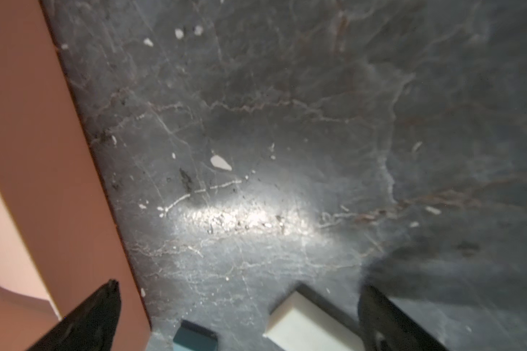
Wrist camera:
1. Approaching the blue eraser at pixel <195, 347> to sweep it apart from the white eraser at pixel <303, 329>: come at it from the left or right, in camera terms?
Right
2. Always grabbing the rightmost remaining item in view, which of the blue eraser at pixel <195, 347> or the white eraser at pixel <303, 329> gets picked second?
The blue eraser
